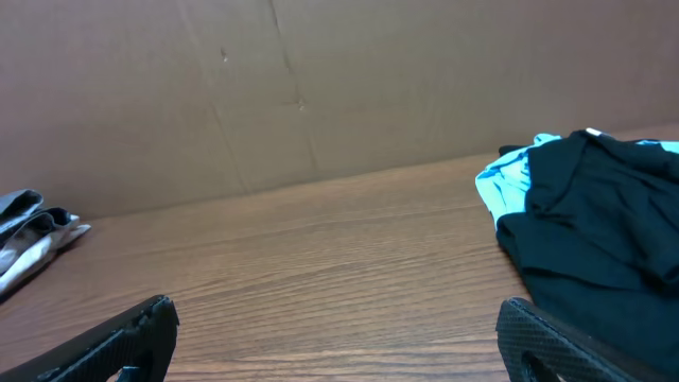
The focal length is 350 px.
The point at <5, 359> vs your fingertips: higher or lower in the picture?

lower

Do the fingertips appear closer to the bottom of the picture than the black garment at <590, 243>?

yes

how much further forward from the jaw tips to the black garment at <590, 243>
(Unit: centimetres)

roughly 19.3 centimetres

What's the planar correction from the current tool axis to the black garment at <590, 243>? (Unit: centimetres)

right: 23.1 centimetres; down: 10.3 centimetres

